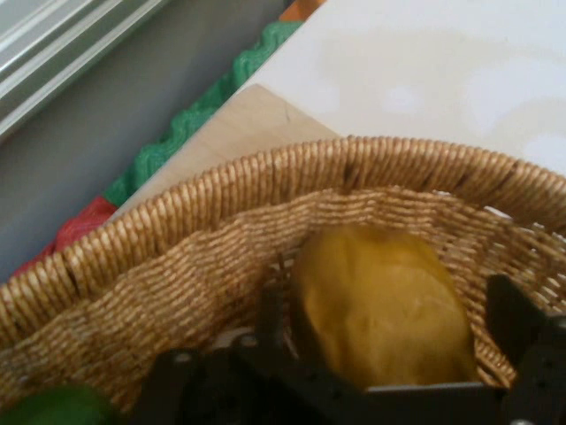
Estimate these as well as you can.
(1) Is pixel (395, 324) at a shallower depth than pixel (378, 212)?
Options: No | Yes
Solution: Yes
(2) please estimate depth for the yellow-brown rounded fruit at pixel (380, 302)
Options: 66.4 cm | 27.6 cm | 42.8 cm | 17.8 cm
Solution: 17.8 cm
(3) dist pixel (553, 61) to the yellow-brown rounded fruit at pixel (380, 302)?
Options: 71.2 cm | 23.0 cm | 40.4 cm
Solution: 23.0 cm
